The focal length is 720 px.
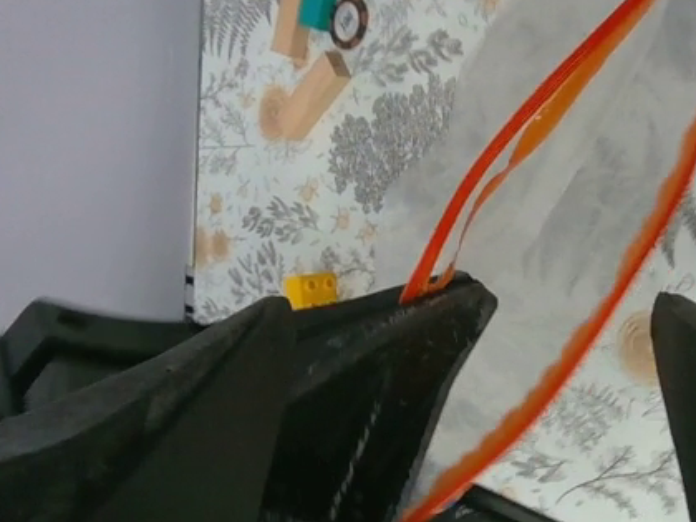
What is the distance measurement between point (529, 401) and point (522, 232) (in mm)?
100

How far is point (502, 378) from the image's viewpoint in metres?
0.431

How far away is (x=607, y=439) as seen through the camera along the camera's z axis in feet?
1.236

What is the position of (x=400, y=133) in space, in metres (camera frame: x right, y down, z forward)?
(0.036, -0.087, 0.485)

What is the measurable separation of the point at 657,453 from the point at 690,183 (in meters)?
0.141

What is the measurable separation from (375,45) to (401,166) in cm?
8.9

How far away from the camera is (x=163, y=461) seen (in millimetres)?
98

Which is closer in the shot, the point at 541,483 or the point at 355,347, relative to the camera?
the point at 355,347

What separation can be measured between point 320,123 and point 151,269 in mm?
319

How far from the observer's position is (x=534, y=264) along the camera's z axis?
0.407 m

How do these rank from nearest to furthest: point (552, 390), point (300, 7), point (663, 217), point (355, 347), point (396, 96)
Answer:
point (355, 347), point (663, 217), point (552, 390), point (396, 96), point (300, 7)

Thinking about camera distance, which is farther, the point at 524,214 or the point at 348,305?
the point at 524,214

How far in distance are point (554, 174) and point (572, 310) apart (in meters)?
0.077

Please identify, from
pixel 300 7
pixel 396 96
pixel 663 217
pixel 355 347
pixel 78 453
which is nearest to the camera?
pixel 78 453

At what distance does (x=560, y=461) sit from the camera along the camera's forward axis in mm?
401

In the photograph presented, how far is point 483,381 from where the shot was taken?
44.4 cm

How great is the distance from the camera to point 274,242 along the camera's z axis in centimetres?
60.6

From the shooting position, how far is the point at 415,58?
469 mm

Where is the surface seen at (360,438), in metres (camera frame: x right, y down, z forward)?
(0.004, 0.048, 0.199)

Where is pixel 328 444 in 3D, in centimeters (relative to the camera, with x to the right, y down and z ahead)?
(-0.4, 4.8, 19.5)

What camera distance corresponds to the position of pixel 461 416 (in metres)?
0.459
